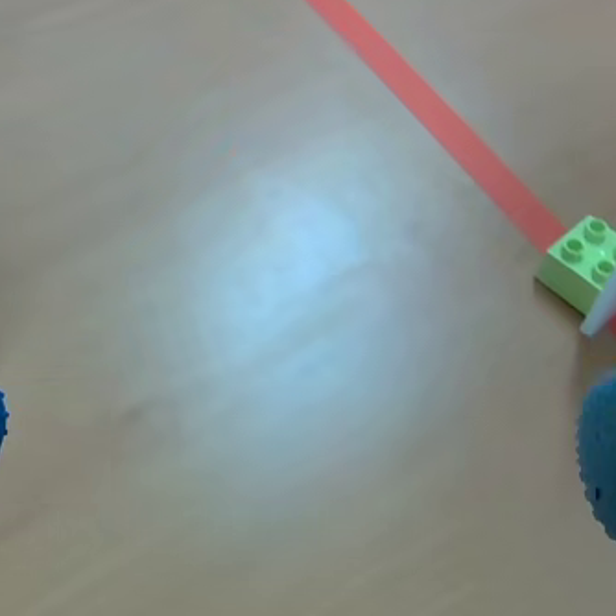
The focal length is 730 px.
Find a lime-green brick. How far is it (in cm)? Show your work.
Location: (580, 264)
Edges: (558, 293), (608, 227)
Span in pixels = √((608 - 558)² + (293 - 227)²) = 83 px
True span ≈ 3.5 cm
Distance from the camera = focal length × true span / span in pixels = 730 × 3.5 / 83 = 30.8 cm
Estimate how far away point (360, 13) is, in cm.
39.9
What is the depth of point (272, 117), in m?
0.369
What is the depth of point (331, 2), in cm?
40.3
